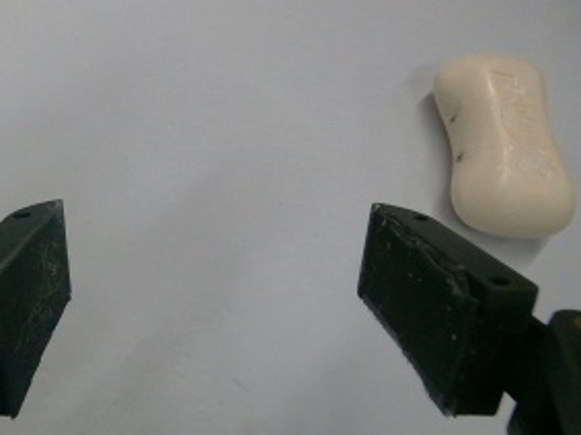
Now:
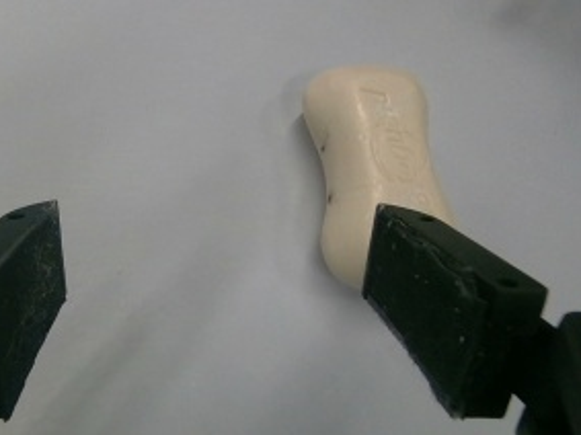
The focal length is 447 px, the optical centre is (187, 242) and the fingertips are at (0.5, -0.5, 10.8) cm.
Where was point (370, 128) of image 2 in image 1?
[500, 101]
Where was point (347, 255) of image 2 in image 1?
[477, 203]
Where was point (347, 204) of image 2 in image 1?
[478, 161]
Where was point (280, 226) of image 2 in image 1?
[410, 182]
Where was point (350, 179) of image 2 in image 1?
[481, 141]
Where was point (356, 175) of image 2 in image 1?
[487, 137]
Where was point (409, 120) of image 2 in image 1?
[533, 97]
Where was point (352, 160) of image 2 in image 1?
[484, 126]
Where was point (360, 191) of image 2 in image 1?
[491, 150]
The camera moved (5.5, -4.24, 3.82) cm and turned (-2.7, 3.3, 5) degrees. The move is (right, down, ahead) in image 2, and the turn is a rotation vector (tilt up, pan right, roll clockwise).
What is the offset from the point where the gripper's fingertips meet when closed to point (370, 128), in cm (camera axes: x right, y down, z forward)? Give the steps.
Same point in image 1: (500, 101)
Lens distortion: small
Corrected for the turn = (500, 101) rotated by (2.7, -3.3, -5) degrees = (454, 58)
Shift in x = 454 - 370 = 84 px
Pixels from centre = 454 - 187 = 267 px
Depth = (focal length · move right - pixels from centre · move ahead) / shift = (447 · 5.5 - 267 · 3.82) / 84 = (2458.5 - 1019.94) / 84 = 1438.56 / 84 = 17.1 cm
Right of the camera = (x - centre x) · depth / focal length = (370 - 187) · 17.1 / 447 = 7.0 cm
Down from the camera = (y - centre y) · depth / focal length = (128 - 242) · 17.1 / 447 = -4.4 cm
From the fingertips = (right, down, depth) - fingertips = (7.0, -4.4, 17.1) - (0.5, -0.5, 10.8) = (6.5, -3.9, 6.3) cm
Between the fingers? no
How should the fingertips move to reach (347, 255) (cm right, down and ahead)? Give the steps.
Same point in image 1: (477, 203)
Lens distortion: small
Corrected for the turn = (477, 203) rotated by (2.7, -3.3, -5) degrees = (438, 160)
Shift in y = 160 - 255 = -95 px
Pixels from centre = 160 - 242 = -82 px
Depth = (focal length · move down - pixels from centre · move ahead) / shift = (447 · (-4.24) - (-82) · 3.82) / (-95) = (-1895.28 - (-313.24)) / (-95) = -1582.04 / (-95) = 16.7 cm
Right of the camera = (x - centre x) · depth / focal length = (347 - 187) · 16.7 / 447 = 6.0 cm
Down from the camera = (y - centre y) · depth / focal length = (255 - 242) · 16.7 / 447 = 0.5 cm
From the fingertips = (right, down, depth) - fingertips = (6.0, 0.5, 16.7) - (0.5, -0.5, 10.8) = (5.5, 1.0, 5.9) cm
Between the fingers? no
